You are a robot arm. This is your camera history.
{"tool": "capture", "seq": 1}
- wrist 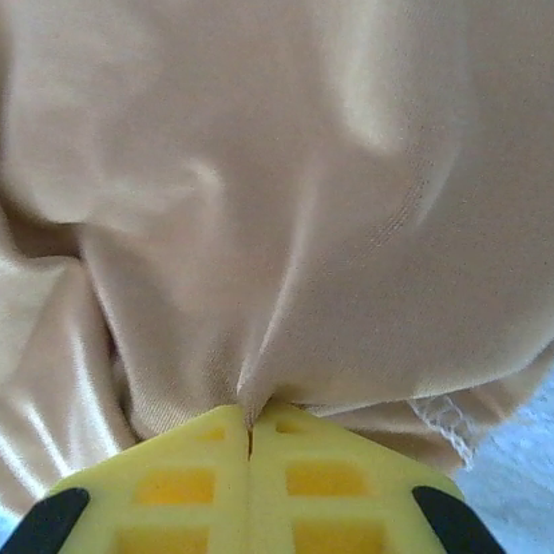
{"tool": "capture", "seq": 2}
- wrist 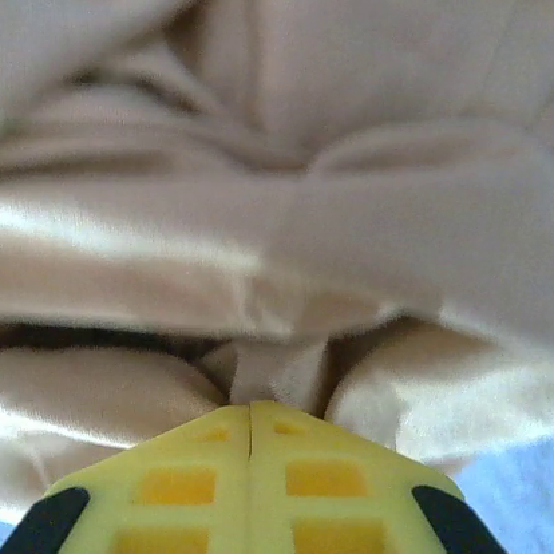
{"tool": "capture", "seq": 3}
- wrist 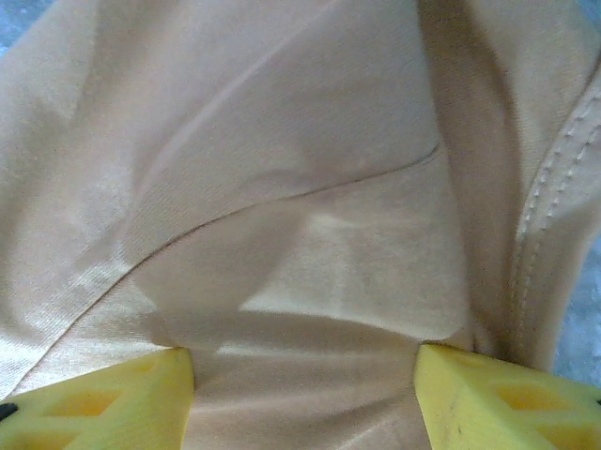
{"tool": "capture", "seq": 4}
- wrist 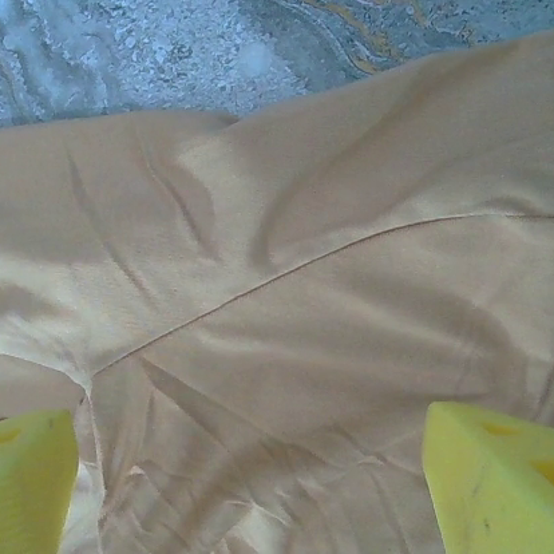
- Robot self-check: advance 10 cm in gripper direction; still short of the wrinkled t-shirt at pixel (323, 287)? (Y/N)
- N
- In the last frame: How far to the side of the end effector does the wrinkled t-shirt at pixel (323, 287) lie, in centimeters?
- right 2.7 cm
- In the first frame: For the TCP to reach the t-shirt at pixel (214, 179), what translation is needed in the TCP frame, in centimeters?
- left 0.7 cm, up 3.6 cm, forward 3.2 cm
